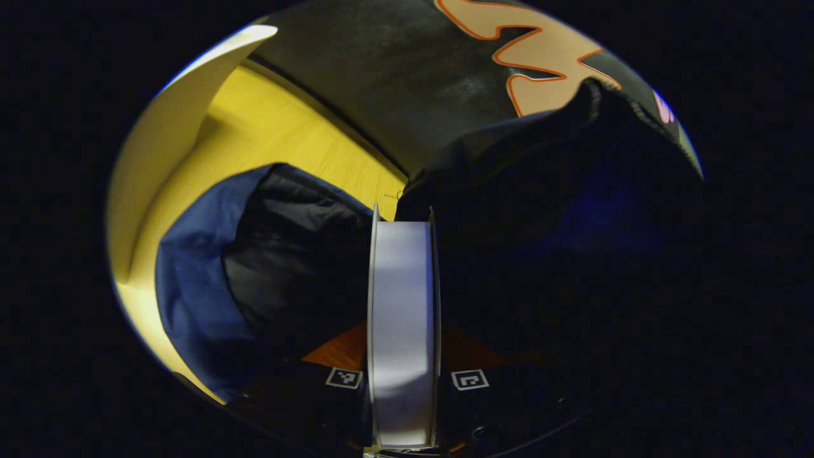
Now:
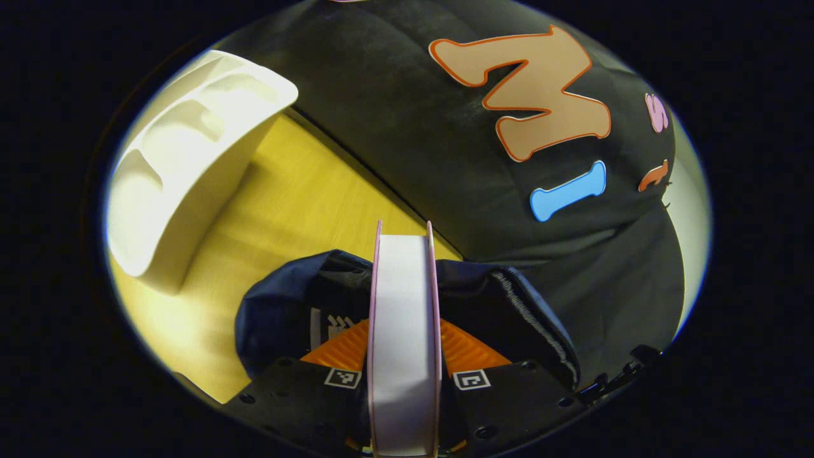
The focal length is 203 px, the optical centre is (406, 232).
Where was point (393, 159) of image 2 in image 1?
[382, 115]
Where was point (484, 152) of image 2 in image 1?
[490, 111]
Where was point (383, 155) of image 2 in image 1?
[371, 110]
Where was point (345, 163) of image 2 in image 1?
[328, 120]
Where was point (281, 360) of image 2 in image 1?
on the gripper
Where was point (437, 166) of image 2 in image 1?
[433, 124]
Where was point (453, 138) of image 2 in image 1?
[455, 91]
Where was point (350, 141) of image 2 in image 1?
[335, 95]
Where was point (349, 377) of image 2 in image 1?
on the gripper
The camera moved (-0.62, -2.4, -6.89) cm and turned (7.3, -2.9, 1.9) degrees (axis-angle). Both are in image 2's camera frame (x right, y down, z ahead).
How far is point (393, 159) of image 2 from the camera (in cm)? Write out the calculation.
Match in image 1: (382, 115)
Lens distortion: too large to triangulate
Depth ~ 42.0 cm
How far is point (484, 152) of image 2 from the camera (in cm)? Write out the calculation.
Match in image 1: (490, 111)
Lens distortion: too large to triangulate
Depth ~ 35.6 cm
